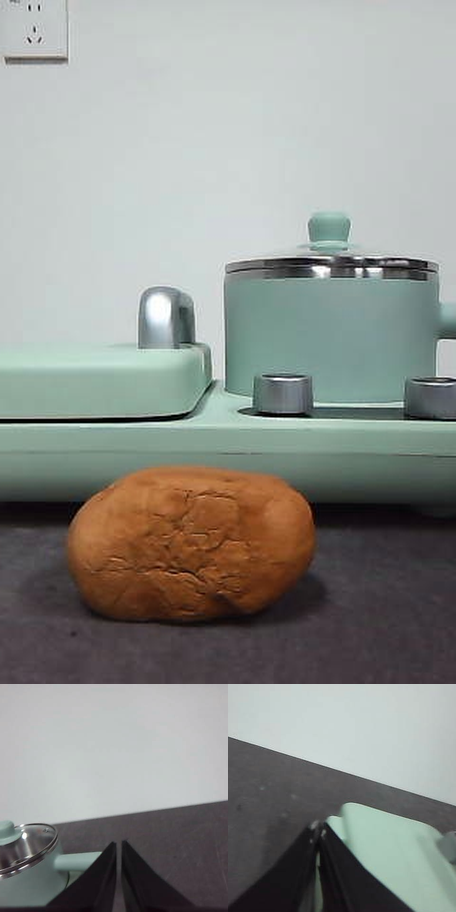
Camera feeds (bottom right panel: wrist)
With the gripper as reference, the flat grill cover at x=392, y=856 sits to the right.
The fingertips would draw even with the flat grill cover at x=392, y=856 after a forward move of 193 millimetres.
